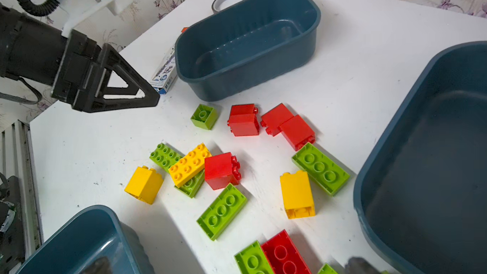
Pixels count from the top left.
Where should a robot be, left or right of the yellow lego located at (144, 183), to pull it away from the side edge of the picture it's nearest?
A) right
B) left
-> A
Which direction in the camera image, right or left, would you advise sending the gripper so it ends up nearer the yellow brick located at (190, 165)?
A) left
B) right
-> A
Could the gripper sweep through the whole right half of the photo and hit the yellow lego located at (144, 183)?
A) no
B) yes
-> A
